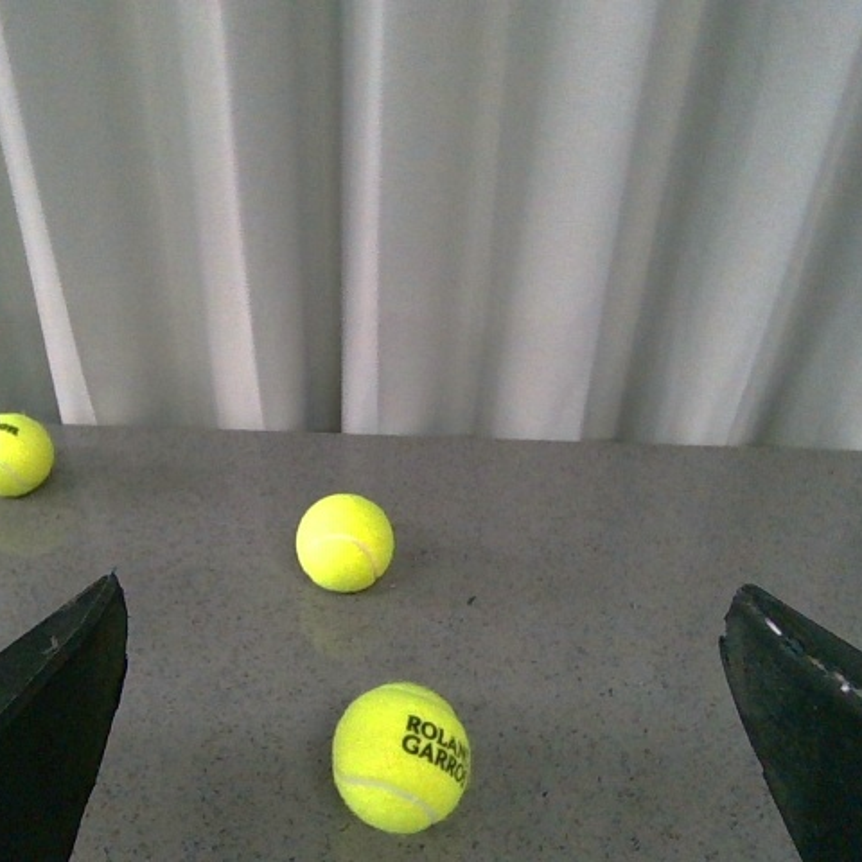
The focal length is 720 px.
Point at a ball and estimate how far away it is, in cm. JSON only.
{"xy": [399, 737], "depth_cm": 33.4}
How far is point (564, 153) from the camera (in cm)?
56.5
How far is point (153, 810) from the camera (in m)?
0.363
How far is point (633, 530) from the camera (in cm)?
57.3
